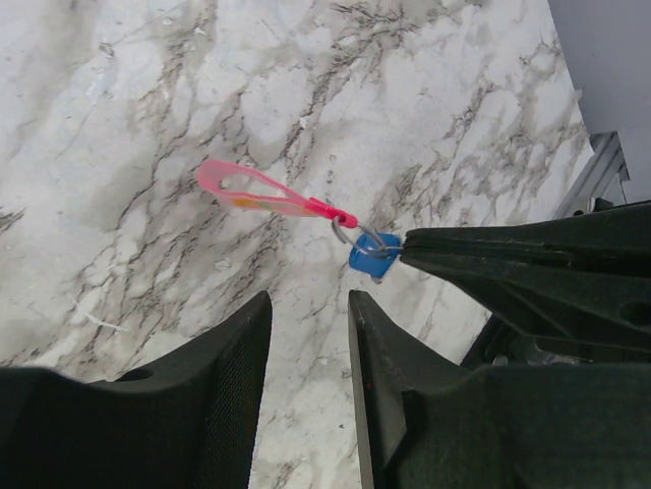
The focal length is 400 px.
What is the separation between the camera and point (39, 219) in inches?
8.53

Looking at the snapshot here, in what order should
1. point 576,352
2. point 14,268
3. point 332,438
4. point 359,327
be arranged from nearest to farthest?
1. point 359,327
2. point 576,352
3. point 14,268
4. point 332,438

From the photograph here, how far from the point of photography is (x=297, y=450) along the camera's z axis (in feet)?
1.077

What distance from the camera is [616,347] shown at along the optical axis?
0.152 metres

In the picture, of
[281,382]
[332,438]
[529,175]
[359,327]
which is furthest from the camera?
[529,175]

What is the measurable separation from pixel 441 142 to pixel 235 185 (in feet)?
0.718

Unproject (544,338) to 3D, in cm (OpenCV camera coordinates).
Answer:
(9.9, 4.1, 18.2)

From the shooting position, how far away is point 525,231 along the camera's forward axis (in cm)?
14.5

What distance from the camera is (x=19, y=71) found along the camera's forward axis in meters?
0.206

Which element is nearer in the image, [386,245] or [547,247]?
[547,247]

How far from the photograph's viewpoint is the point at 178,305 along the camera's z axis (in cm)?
26.3

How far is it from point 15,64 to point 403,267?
1.019 feet

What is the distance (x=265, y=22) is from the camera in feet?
0.915

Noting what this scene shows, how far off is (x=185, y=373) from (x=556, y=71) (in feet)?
1.919

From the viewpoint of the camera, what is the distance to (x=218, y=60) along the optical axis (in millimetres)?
263

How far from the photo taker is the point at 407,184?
370 millimetres

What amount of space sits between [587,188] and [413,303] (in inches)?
14.71

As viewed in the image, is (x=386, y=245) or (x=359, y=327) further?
(x=386, y=245)

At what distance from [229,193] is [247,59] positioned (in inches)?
3.68

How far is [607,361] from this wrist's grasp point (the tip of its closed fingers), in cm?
12.3

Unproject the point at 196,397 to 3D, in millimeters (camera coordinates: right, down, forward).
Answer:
(-21, 23, 61)

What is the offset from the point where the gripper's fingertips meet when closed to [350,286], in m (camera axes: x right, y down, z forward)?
(0.025, 0.013, 0.194)

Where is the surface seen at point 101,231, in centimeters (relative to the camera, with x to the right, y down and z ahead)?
(-13.5, -1.1, 23.4)

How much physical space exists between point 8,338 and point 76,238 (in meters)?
0.063

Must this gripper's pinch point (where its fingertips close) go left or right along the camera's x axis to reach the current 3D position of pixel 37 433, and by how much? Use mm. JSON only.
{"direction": "left", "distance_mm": 17}

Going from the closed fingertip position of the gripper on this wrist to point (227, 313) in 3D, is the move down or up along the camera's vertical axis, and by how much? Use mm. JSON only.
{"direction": "down", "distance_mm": 26}
